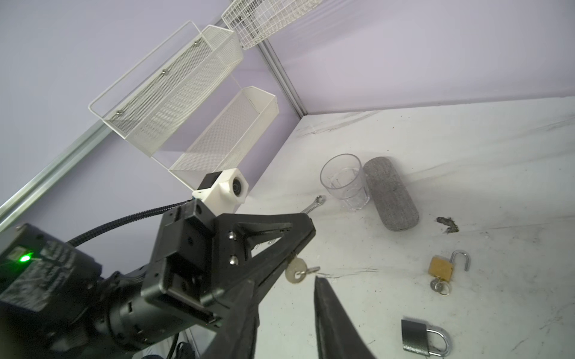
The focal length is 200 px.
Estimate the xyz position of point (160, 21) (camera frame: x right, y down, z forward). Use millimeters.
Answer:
(-304, -350, 495)

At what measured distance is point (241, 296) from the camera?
0.08m

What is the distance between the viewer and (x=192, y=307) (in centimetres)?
12.9

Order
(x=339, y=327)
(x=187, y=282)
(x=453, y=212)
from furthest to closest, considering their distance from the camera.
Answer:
(x=453, y=212)
(x=187, y=282)
(x=339, y=327)

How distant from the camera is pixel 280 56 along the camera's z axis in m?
0.70

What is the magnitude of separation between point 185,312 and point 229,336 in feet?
0.28

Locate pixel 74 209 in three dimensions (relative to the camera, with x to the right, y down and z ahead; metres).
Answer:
(-0.470, 0.075, 0.453)

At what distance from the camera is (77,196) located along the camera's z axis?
1.485 ft

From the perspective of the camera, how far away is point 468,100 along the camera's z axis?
446mm

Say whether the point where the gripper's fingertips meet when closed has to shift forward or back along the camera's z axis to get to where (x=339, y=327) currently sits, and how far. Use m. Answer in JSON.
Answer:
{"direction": "back", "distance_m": 0.030}

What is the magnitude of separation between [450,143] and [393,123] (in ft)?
0.47

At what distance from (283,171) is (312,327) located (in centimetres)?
40.6

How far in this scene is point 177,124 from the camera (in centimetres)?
45.7

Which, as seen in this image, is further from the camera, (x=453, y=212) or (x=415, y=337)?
(x=453, y=212)

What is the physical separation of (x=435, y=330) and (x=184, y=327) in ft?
1.00

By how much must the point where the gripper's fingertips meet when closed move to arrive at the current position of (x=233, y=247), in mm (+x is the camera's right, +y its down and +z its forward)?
(-37, 1, 57)

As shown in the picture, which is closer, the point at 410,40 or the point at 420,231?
the point at 420,231

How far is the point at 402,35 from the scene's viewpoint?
438 mm

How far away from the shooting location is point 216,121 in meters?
0.60

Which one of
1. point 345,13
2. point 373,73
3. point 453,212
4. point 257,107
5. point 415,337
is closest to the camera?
point 415,337

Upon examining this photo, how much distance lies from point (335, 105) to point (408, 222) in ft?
1.58

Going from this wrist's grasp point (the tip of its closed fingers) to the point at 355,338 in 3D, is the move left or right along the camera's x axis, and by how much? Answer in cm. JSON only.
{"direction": "right", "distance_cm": 2.3}

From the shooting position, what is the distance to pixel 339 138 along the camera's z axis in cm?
59.4

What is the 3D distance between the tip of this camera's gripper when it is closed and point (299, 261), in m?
0.05

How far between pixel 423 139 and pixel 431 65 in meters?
0.16

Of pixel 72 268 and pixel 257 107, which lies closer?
pixel 72 268

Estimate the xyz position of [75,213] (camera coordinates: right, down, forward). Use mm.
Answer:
(-471, 84, 455)
